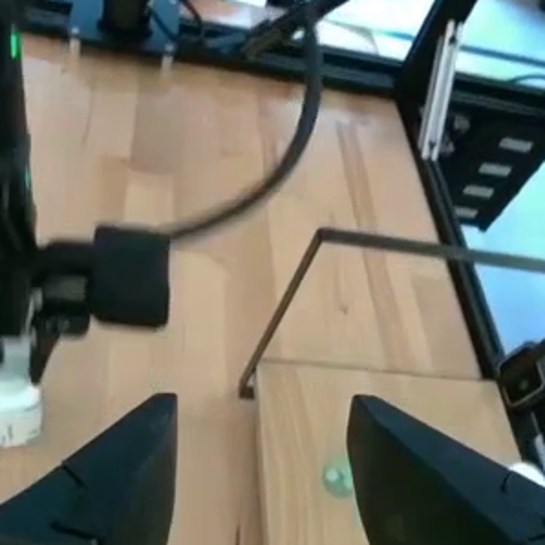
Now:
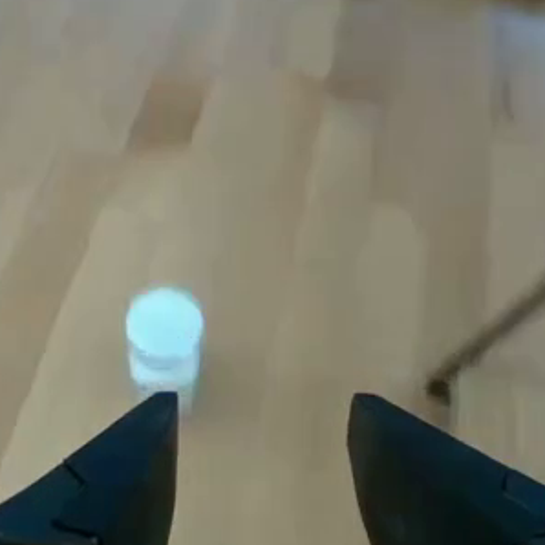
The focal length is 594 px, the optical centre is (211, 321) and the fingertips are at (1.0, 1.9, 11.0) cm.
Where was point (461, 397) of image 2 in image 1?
[261, 391]
